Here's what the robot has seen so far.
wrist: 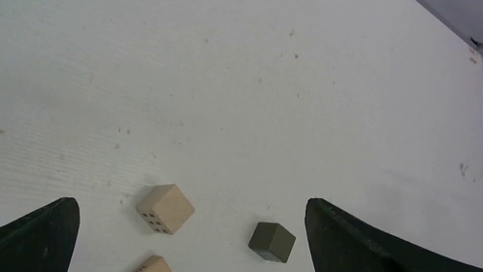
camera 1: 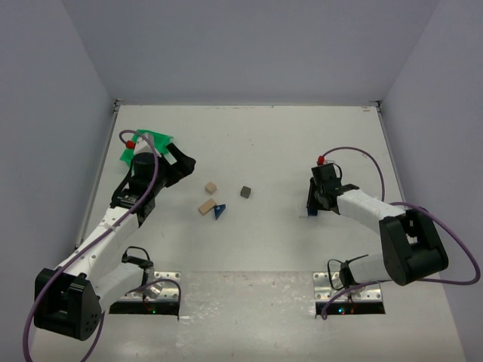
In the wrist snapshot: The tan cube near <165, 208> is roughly 4 cm across.
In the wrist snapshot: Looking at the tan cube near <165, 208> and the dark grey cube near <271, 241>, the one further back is the dark grey cube.
